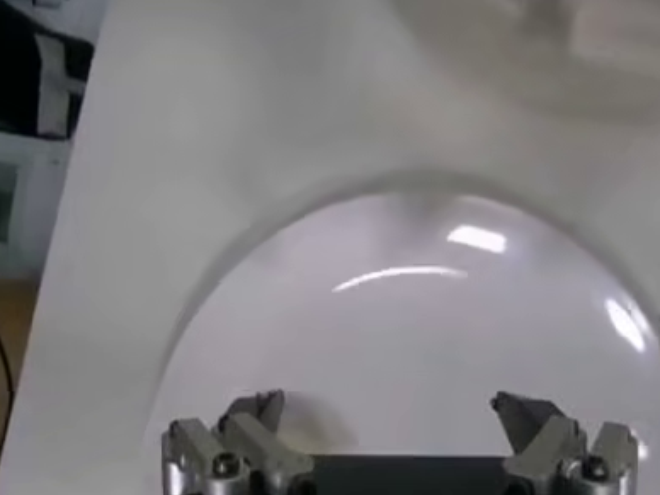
**Question:** Tell me how far into the scene point 273,341 sits, measured from the camera. [centimeters] Roughly is fine. Number only.
**Answer:** 34

**Question:** I need to know which of point 145,456 and point 48,181 is farther from the camera.
**Answer:** point 48,181

**Question:** What depth does the camera see point 58,358 at? [centimeters] Roughly is fine. Number only.
**Answer:** 34

**Question:** distance camera point 51,456
[centimeters] Roughly is fine. Number only.
**Answer:** 33

**Question:** Depth of point 244,288 from the viewer? [centimeters] Roughly is fine. Number only.
**Answer:** 33

**Question:** i need the depth for point 419,312
[centimeters] Roughly is fine. Number only.
**Answer:** 34

**Question:** I need the actual distance from point 419,312 to point 58,358, not the on-screen one. [centimeters] Roughly is fine. Number only.
**Answer:** 22

